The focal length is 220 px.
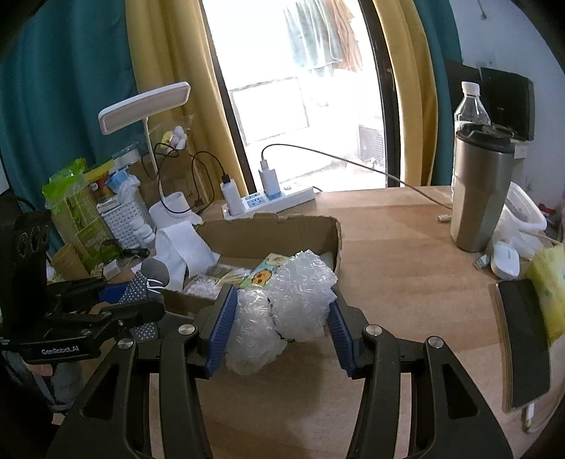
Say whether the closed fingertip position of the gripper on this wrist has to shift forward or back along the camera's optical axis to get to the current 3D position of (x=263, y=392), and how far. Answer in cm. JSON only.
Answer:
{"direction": "forward", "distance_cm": 3.8}

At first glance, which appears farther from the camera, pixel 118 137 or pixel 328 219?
pixel 118 137

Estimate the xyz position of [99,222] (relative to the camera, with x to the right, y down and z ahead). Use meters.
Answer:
(-0.422, -0.019, 0.382)

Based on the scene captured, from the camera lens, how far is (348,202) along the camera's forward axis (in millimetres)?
403

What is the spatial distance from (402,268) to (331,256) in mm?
96

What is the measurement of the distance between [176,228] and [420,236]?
355 mm

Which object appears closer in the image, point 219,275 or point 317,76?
point 219,275

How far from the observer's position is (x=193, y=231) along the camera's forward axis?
303 millimetres

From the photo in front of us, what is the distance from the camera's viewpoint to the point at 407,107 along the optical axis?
0.642 metres

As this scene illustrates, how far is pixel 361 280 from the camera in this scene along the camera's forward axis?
9.88 inches

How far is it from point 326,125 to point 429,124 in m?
1.079

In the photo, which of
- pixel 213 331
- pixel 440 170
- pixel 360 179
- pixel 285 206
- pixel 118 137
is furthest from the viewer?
pixel 360 179

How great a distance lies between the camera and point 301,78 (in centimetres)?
138.9

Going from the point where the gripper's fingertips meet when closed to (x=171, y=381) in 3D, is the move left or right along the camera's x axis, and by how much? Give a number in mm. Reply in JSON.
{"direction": "left", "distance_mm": 34}

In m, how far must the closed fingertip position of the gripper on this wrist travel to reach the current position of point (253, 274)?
0.138

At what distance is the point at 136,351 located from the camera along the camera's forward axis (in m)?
0.060

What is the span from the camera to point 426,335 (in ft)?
0.542

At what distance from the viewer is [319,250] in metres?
0.282

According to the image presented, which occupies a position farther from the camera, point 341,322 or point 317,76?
point 317,76

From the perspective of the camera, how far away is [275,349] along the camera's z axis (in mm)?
104

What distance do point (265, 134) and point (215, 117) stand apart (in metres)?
1.489

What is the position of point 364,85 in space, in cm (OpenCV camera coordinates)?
(61.8, -104.7, 122.8)

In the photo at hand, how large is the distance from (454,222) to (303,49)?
5.421 feet

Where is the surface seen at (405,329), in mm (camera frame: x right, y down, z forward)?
(130, 102, 180)

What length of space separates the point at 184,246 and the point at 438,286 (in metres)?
0.331

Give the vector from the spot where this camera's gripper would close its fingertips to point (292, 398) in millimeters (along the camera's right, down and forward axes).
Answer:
(11, 118, 27)

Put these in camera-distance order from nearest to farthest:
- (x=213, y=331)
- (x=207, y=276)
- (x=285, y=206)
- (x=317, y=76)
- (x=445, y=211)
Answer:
1. (x=213, y=331)
2. (x=207, y=276)
3. (x=445, y=211)
4. (x=285, y=206)
5. (x=317, y=76)
